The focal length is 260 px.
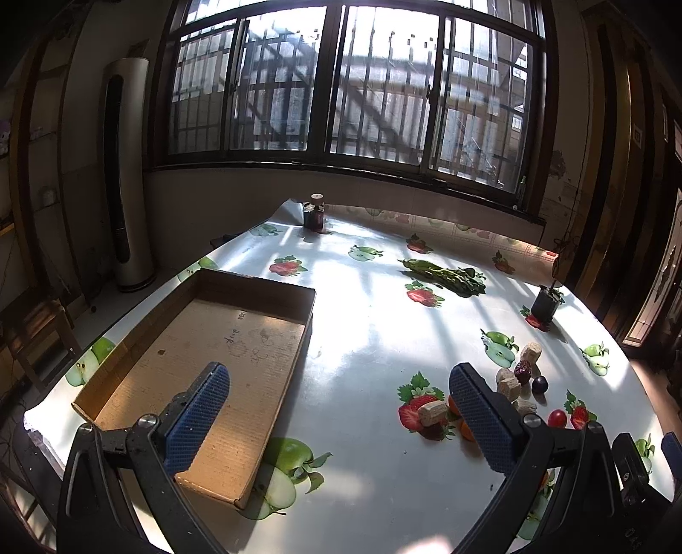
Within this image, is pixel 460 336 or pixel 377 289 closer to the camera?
pixel 460 336

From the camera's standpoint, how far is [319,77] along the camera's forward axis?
115.5 cm

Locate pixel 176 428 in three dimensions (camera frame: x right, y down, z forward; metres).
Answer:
(-0.051, 0.045, 0.062)

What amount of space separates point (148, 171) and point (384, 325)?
204.9cm

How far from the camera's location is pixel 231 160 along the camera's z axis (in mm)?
1432

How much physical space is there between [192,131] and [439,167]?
173.9 cm

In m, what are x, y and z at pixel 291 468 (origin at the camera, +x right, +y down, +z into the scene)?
(-0.043, 0.161, 0.189)

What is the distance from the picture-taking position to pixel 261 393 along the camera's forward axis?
0.835ft

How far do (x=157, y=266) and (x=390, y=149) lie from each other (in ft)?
6.540

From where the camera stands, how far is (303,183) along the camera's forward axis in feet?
4.383

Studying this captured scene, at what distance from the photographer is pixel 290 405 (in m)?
0.251

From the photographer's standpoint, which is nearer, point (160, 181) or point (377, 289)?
point (377, 289)

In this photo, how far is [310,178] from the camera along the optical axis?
1.319 m

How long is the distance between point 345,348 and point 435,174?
129.3cm

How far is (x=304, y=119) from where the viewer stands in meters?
1.309

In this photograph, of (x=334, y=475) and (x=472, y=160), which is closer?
(x=334, y=475)

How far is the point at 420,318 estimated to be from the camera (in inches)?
16.16
